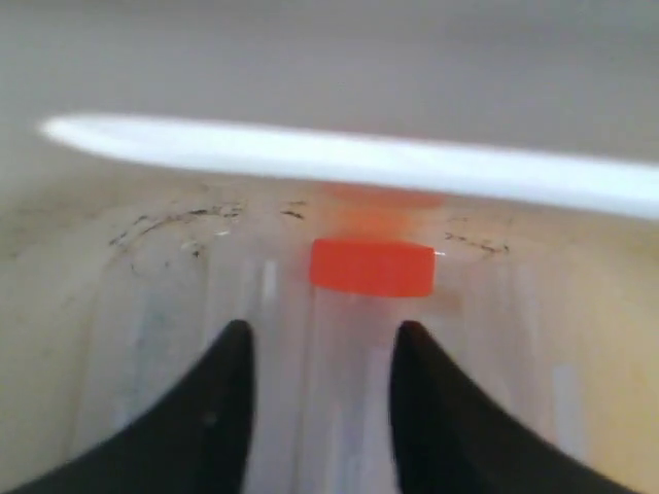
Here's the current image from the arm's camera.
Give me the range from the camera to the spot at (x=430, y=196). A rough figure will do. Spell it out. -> one hundred forty-one millimetres
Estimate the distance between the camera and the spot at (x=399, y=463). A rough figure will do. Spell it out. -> one hundred twelve millimetres
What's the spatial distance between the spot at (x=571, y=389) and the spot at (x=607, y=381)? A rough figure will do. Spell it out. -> nine millimetres
